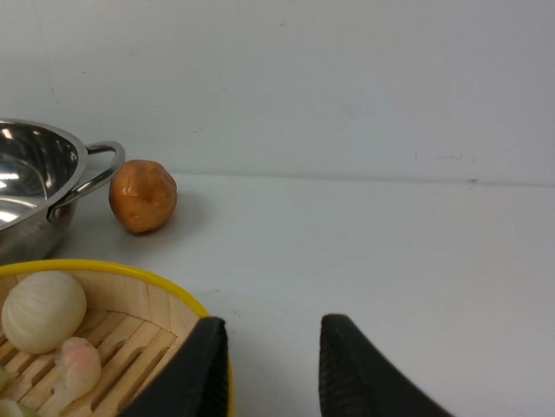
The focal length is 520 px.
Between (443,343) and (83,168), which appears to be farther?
(83,168)

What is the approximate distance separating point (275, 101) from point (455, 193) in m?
0.209

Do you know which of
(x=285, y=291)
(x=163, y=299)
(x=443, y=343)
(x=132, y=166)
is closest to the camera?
(x=163, y=299)

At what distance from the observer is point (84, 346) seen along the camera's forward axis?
11.60 inches

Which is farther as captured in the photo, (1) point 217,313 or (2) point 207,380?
(1) point 217,313

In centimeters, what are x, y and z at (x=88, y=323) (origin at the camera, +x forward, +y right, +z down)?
(33.5, -12.2, 7.4)

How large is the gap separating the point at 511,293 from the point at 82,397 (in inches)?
12.32

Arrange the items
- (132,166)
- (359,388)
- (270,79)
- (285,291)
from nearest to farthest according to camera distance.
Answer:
(359,388)
(285,291)
(132,166)
(270,79)

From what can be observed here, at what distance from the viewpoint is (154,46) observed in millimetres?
517

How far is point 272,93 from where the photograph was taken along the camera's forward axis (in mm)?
535

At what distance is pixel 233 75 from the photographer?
20.79 inches

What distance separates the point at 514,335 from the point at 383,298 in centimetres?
9.1

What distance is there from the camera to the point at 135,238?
464 mm

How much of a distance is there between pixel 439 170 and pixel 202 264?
0.284 meters

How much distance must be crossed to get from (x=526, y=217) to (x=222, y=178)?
307mm

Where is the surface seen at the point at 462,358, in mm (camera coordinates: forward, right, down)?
(346, 120, 98)

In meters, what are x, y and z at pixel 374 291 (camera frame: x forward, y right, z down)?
(0.405, 0.075, 0.064)

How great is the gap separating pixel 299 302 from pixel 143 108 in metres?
0.287

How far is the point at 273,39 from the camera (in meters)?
0.507

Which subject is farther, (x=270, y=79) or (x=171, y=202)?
(x=270, y=79)

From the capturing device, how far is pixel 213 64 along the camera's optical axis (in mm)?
524

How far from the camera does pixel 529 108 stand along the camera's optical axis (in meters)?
0.526

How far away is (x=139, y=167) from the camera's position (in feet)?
1.503
